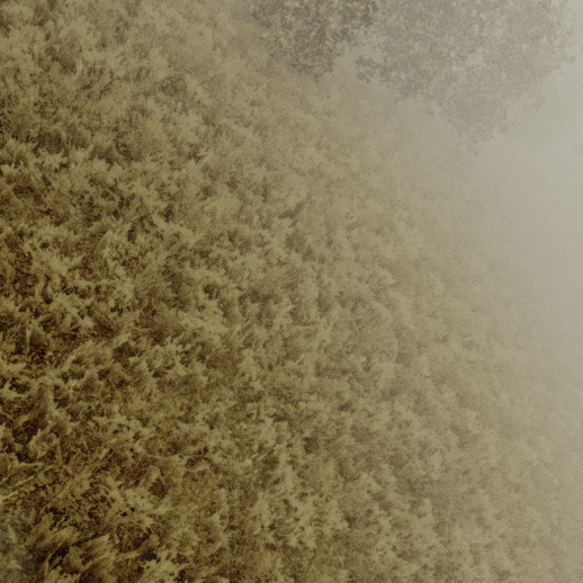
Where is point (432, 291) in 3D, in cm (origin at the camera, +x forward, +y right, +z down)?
(956, 326, 3)

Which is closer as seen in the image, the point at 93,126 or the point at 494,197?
the point at 93,126

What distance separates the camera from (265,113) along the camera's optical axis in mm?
8922

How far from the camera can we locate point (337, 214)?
8440 mm

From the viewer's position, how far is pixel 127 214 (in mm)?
5259

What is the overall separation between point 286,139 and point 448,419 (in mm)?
5914

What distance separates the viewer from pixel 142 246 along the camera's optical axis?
5.37m

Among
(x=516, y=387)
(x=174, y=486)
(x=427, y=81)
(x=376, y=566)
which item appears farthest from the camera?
(x=427, y=81)

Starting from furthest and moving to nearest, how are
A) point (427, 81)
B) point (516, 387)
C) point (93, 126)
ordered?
point (427, 81), point (516, 387), point (93, 126)

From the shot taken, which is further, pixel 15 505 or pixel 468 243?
pixel 468 243

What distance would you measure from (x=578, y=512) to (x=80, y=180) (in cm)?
1076

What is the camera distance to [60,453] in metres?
3.53

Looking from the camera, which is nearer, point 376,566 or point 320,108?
point 376,566

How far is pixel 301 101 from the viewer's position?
35.5 ft

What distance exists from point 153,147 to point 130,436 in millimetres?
4394

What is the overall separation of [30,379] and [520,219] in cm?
1968

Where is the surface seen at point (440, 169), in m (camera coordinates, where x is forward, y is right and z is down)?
(15.30, 5.40, -4.33)

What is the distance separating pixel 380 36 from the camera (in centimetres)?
1349

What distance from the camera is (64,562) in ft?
10.4

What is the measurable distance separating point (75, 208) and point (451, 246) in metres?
9.48

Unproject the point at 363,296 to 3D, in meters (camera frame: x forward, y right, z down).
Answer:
(8.02, 1.40, 0.12)

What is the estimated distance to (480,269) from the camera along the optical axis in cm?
1199
